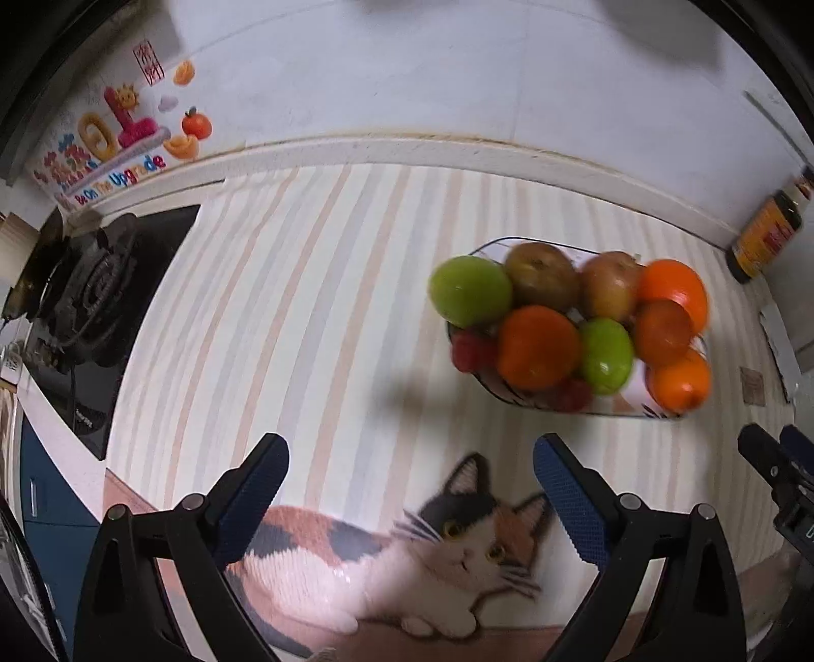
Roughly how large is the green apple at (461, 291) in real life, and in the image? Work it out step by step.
Actual size ~ 5.7 cm
Edge pixels: (430, 298), (510, 281)
Apparent size = sqrt((510 - 430)**2 + (298 - 281)**2) = 82 px
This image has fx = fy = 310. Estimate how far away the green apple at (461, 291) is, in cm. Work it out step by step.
Depth = focal length * actual size / apparent size = 310 * 5.7 / 82 = 21.5 cm
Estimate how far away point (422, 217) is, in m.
0.32
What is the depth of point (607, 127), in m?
0.24
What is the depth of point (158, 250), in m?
0.34
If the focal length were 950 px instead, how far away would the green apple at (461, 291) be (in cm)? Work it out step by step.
Depth = focal length * actual size / apparent size = 950 * 5.7 / 82 = 66.0 cm
